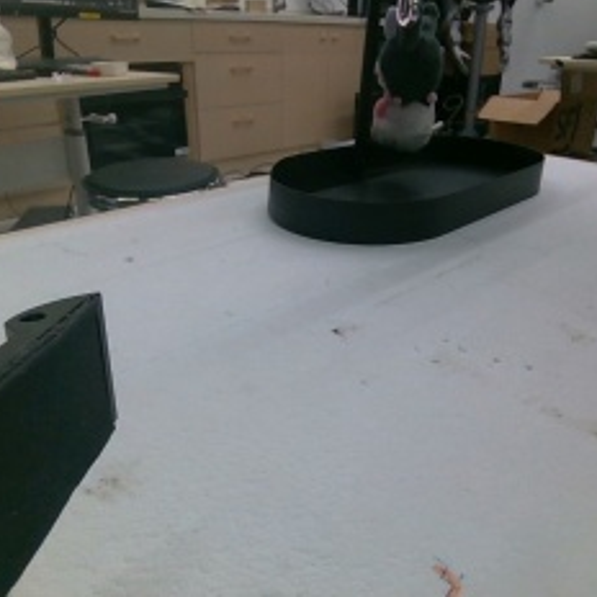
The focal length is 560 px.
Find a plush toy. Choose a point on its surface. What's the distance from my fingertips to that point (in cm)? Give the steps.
Where the fingertips would meet: pixel (369, 325), depth ≈ 11.4 cm
Plush toy: pixel (410, 57), depth ≈ 47.1 cm
Ahead = object depth - fingertip depth = 47.1 - 11.4 = 35.7 cm
Right of the fingertips ≈ 6.5 cm
Down from the fingertips ≈ -20.2 cm
Straight-line distance = √(ahead² + right² + down²) = √(35.7² + 6.5² + (-20.2)²) = 41.5 cm
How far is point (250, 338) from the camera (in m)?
0.267
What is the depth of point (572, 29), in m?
3.191
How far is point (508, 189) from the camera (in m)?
0.459
